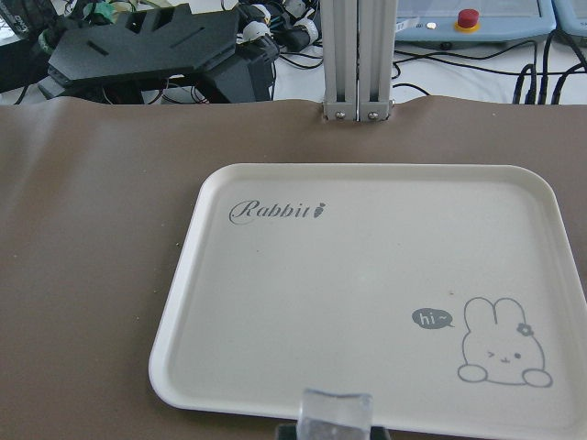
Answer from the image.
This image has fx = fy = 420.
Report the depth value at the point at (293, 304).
approximately 33.3 centimeters
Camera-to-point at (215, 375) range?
approximately 30.8 centimeters
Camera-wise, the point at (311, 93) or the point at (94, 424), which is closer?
the point at (94, 424)
